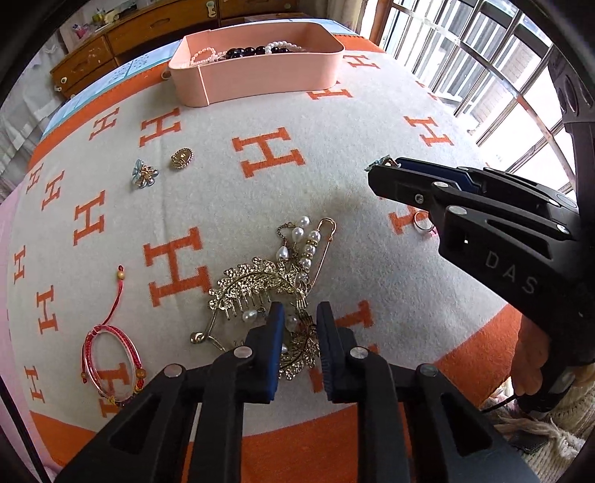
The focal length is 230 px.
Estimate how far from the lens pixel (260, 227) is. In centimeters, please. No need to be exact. 15 cm.
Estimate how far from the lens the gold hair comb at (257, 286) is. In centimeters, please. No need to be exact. 13 cm.
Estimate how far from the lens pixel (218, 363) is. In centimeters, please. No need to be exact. 7 cm.
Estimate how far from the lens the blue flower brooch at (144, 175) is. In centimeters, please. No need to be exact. 15 cm.
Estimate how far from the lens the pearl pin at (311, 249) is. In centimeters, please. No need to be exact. 14 cm.
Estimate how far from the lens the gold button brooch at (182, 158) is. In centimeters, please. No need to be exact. 15 cm.
